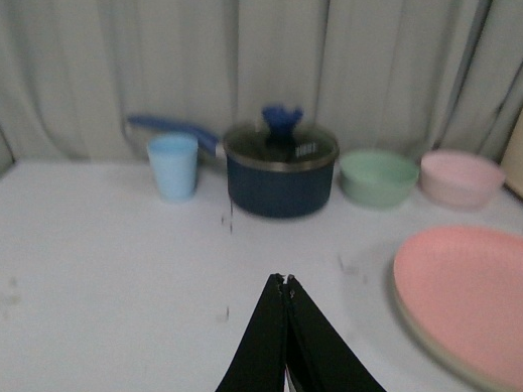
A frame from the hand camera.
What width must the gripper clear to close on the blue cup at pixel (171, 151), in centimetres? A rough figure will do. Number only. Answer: 7
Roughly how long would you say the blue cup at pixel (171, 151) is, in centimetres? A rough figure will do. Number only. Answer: 11
